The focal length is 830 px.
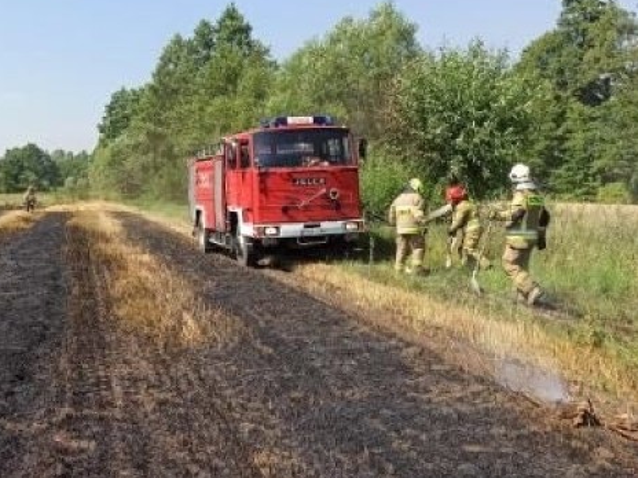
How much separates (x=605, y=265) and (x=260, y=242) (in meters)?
6.19

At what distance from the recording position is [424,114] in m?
25.6

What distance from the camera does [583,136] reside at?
226 feet

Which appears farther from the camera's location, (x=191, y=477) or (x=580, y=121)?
(x=580, y=121)

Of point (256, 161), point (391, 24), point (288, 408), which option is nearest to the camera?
point (288, 408)

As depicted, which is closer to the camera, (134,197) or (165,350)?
(165,350)

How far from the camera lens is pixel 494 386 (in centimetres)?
705

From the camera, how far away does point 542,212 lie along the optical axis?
11409mm

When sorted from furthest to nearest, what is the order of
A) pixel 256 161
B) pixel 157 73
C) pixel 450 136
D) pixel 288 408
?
pixel 157 73 → pixel 450 136 → pixel 256 161 → pixel 288 408

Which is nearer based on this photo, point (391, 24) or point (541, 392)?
point (541, 392)

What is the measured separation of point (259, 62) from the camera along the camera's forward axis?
50.2 metres

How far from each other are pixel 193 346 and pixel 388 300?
12.2 ft

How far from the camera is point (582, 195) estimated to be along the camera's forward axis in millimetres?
68790

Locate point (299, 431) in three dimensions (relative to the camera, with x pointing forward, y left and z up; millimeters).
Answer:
(5724, 141, -1341)

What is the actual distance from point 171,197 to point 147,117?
10.3 metres

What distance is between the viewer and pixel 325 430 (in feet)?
18.9

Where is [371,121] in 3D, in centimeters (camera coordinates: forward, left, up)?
(3263, -202, 455)

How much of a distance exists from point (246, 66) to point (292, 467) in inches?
1809

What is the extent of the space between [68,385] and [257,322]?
341 cm

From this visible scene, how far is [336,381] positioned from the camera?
7210 mm

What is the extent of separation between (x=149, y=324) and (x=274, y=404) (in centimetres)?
369

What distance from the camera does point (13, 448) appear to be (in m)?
5.29

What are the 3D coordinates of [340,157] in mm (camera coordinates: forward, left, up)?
(16289, -398, 1588)
